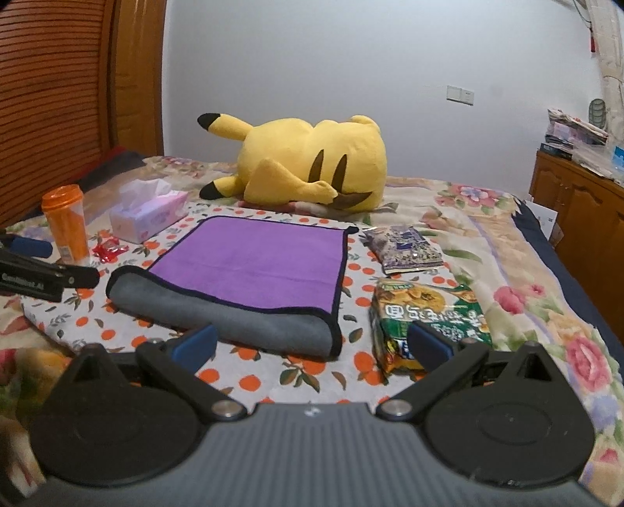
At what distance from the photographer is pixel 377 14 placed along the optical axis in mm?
1207

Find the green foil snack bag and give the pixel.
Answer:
(425, 312)

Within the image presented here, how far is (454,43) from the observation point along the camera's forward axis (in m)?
1.19

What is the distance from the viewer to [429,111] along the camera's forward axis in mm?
1441

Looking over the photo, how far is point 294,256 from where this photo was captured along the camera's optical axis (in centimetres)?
46.8

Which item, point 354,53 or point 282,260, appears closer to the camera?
point 282,260

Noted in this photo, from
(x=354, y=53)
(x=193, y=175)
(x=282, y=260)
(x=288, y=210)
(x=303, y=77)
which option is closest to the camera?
(x=282, y=260)

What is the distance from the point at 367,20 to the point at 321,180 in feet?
4.54

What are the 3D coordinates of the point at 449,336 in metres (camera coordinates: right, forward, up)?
(0.145, 0.277, -0.085)

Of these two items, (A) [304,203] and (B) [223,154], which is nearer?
(A) [304,203]

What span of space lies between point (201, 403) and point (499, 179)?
1.96m

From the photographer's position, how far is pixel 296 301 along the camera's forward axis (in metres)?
0.37

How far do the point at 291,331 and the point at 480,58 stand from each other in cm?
184.1

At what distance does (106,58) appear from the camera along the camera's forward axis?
66.0cm

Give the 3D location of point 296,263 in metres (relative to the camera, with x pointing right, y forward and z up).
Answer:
(-0.027, 0.452, -0.010)

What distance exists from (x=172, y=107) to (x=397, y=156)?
5.262 ft

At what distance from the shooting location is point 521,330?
0.35m

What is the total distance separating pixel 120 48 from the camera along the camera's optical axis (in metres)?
1.10
